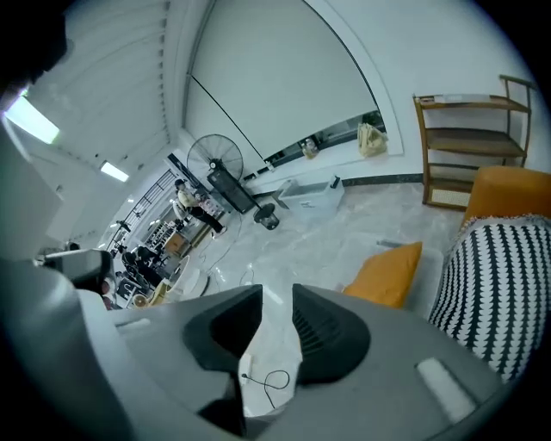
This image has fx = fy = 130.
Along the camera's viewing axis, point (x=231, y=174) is 172.7cm out.
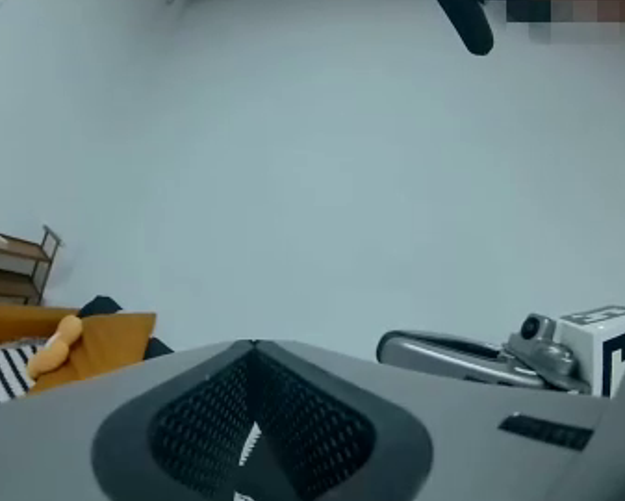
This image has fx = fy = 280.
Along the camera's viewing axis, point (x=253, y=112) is 116.4cm out.
